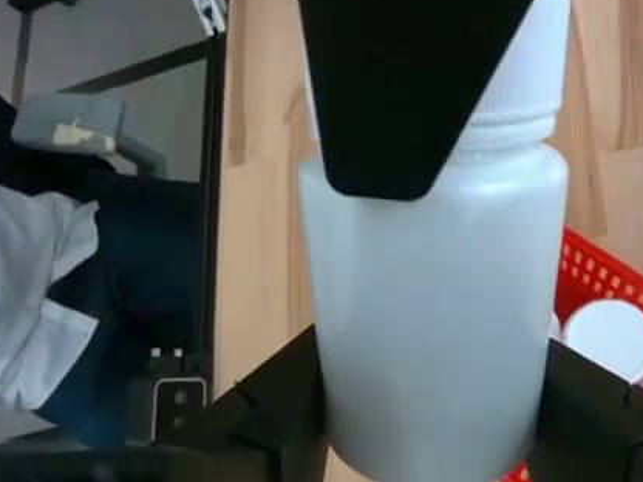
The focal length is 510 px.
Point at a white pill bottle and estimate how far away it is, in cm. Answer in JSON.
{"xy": [435, 266], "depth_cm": 6.6}
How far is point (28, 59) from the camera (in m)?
2.019
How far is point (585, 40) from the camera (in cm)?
31.1
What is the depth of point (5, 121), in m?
0.965
